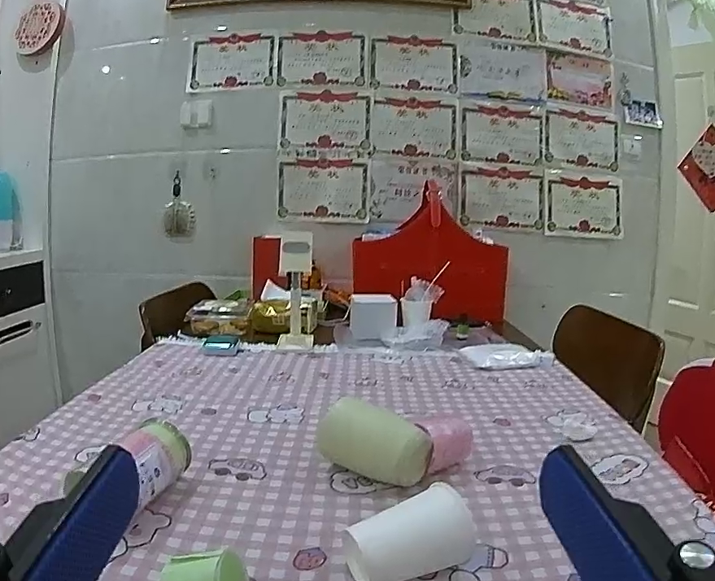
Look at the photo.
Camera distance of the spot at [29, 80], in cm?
About 140.3 cm.

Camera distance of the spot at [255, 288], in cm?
About 136.8 cm.

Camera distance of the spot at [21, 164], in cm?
About 144.9 cm.

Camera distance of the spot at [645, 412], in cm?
About 85.5 cm.

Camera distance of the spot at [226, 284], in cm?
About 152.4 cm.

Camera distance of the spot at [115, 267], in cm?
About 152.1 cm.

